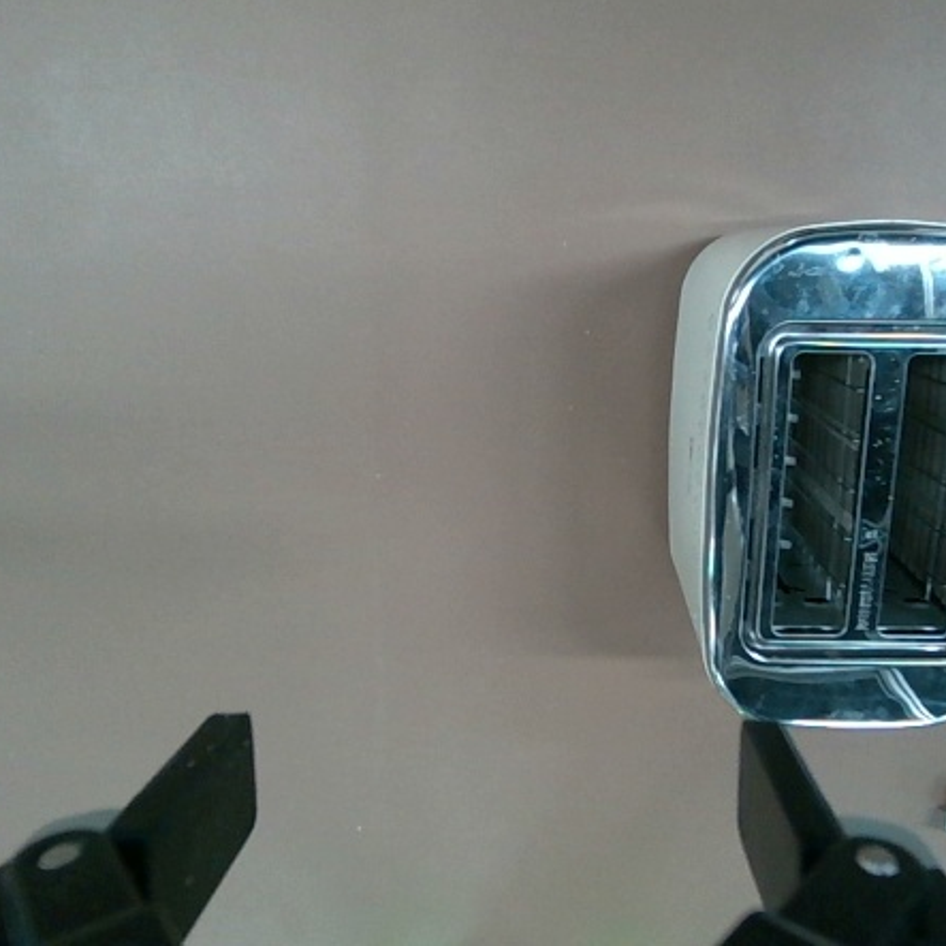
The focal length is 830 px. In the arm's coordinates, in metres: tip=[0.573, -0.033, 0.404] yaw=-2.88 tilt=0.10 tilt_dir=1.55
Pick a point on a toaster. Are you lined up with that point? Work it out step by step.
Toaster: pixel (861, 475)
Going straight down, the gripper lands at: (552, 401)
Gap right in the picture ≈ 0.148 m
Gap up in the picture ≈ -0.005 m
Picture right, in the arm's axes = (cos(yaw), sin(yaw)) = (cos(-2.88), sin(-2.88)) = (-0.966, -0.259)
Picture up, in the arm's axes = (-sin(yaw), cos(yaw)) = (0.259, -0.966)
Move = gap right × picture right + gap up × picture up = 0.148 × (-0.966, -0.259) + (-0.005) × (0.259, -0.966) = (-0.144, -0.034) m
Target = tip + move = (0.573, -0.033) + (-0.144, -0.034) = (0.429, -0.067) m
Length of the move = √((-0.144)² + (-0.034)²) = 0.148 m
Lined up (within 0.02 m)? 0.148 ≥ 0.02, so no
